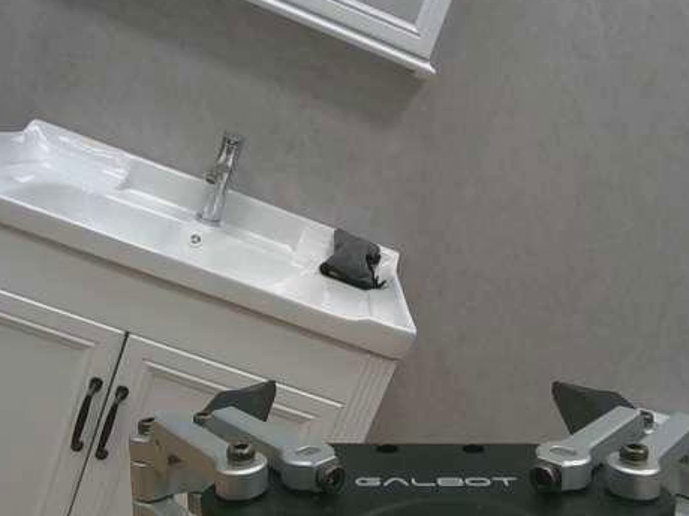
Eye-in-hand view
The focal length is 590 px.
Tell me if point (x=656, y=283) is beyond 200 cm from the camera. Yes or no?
No
